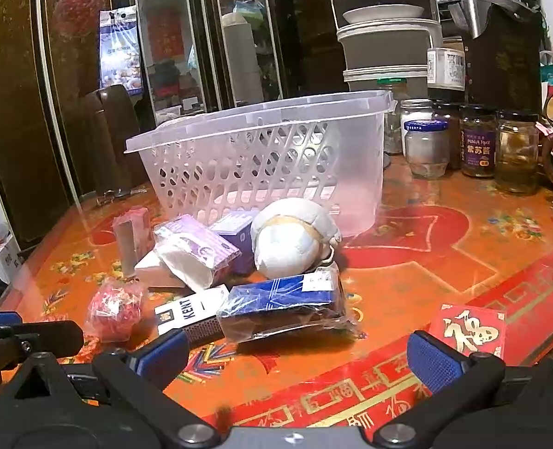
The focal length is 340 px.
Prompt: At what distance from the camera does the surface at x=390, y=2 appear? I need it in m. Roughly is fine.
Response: 0.56m

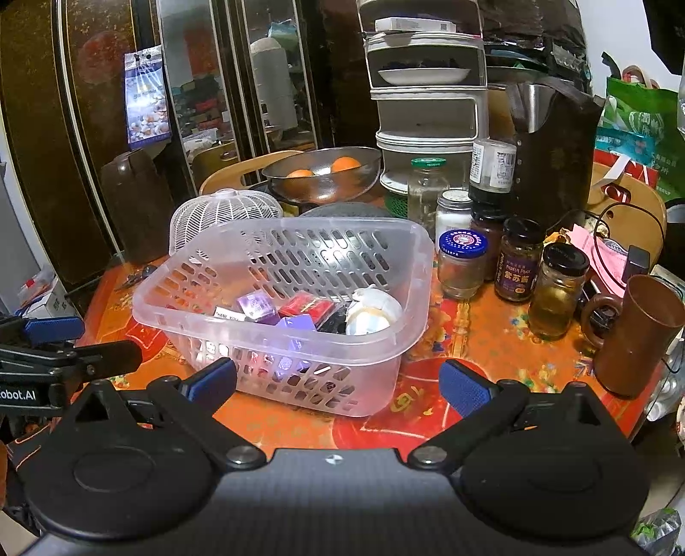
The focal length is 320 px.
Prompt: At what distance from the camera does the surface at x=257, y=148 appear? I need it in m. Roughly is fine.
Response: 1.14m

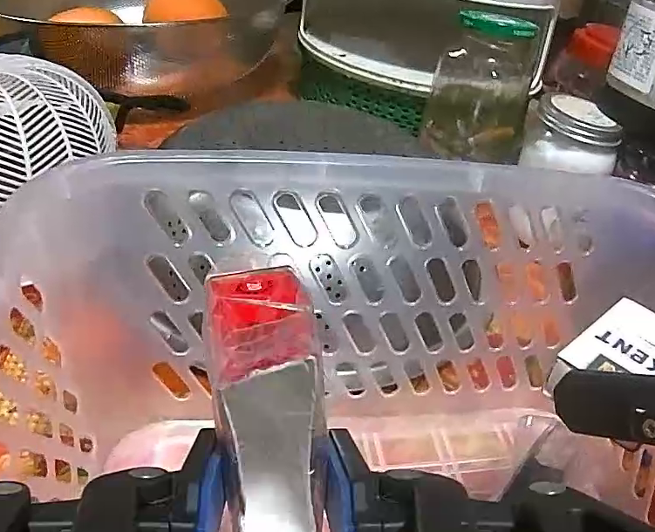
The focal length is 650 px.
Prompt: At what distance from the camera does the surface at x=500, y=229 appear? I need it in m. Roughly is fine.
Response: 0.27m

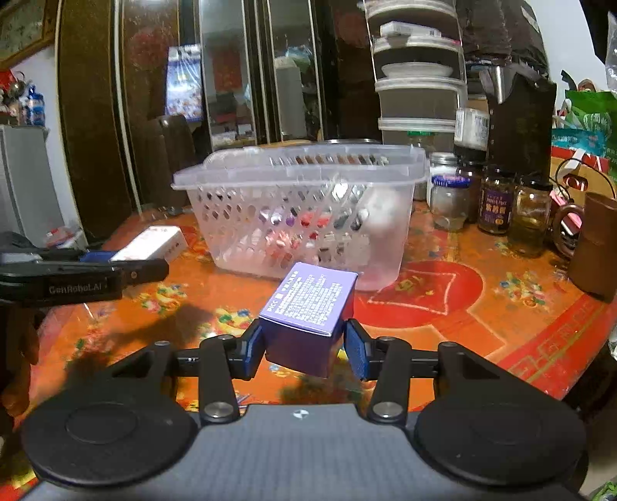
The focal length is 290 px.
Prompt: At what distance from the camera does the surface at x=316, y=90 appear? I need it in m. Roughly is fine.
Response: 1.19m

